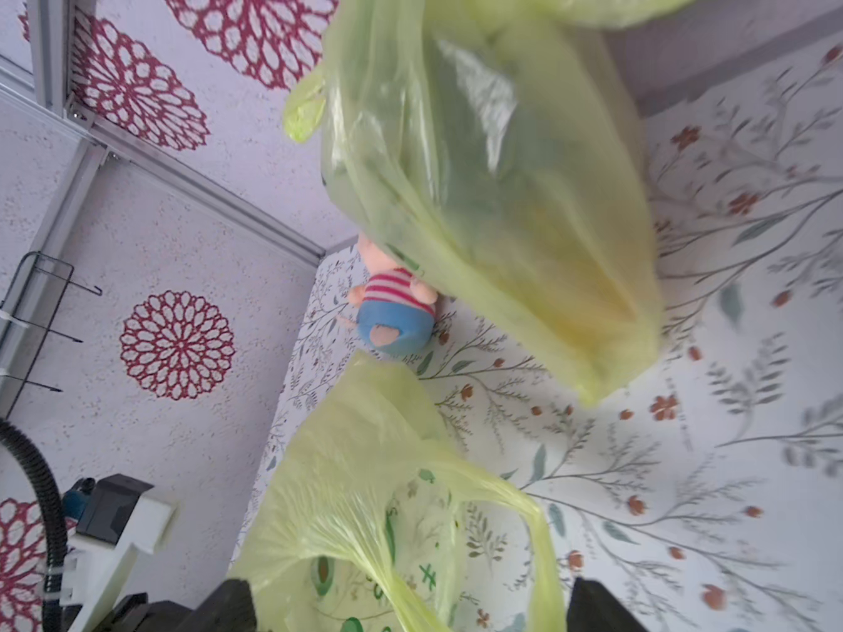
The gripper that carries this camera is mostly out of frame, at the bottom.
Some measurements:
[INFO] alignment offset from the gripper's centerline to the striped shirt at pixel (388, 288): Left by 26 mm and down by 37 mm
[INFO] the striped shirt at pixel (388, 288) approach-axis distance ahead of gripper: 358 mm
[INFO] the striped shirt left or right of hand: Left
